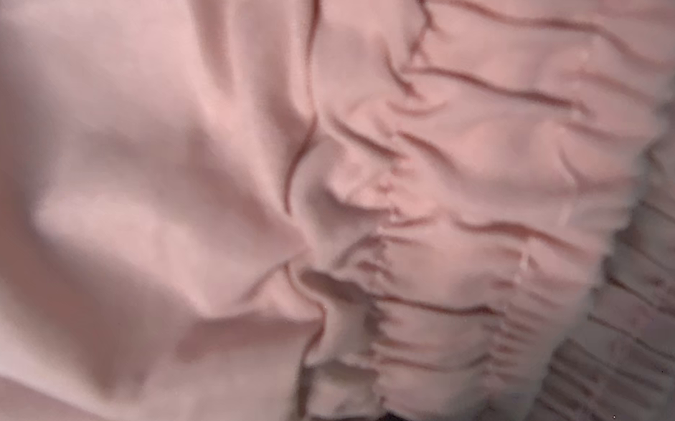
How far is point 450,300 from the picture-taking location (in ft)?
0.274

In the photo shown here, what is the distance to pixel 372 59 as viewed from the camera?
74 mm

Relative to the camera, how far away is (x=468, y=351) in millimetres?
85

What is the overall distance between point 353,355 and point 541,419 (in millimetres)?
36

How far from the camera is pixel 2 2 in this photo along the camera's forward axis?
9.6 centimetres

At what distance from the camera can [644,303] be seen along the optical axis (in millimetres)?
81

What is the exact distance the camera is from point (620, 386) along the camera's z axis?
8.4 cm

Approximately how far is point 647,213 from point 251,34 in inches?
2.88

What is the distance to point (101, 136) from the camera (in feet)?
0.303

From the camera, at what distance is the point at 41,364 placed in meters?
0.099

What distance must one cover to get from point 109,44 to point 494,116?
69 millimetres

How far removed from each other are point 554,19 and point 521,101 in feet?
0.040

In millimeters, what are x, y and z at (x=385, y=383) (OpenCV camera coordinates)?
(9, 29, 91)

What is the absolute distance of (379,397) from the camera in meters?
0.093

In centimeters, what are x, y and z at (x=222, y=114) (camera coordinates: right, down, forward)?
(-1.9, -1.6, 8.5)

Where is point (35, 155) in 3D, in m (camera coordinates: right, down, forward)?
(-0.054, -0.010, 0.097)

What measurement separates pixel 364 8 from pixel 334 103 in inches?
0.58
